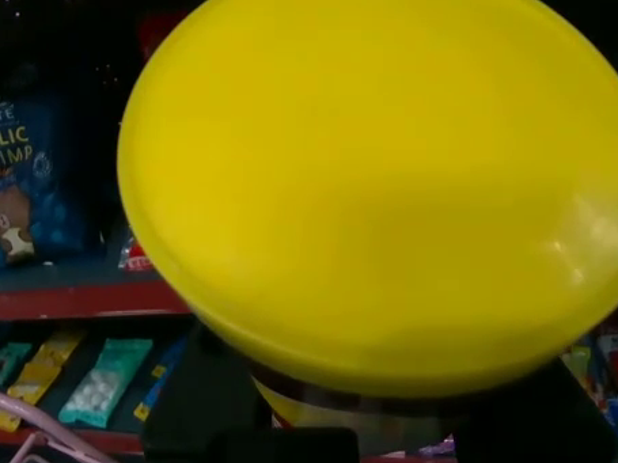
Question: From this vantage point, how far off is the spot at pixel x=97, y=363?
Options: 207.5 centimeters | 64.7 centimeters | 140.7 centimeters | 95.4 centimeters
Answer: 95.4 centimeters

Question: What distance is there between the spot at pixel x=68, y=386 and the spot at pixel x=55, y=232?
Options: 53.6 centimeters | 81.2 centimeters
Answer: 53.6 centimeters

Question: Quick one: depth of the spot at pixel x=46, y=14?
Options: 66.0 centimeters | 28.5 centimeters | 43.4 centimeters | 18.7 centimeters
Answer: 66.0 centimeters

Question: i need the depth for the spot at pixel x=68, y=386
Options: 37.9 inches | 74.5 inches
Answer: 37.9 inches

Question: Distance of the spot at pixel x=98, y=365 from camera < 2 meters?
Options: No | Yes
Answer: Yes

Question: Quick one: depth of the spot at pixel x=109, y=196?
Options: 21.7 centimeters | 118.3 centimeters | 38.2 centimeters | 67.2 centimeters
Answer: 67.2 centimeters

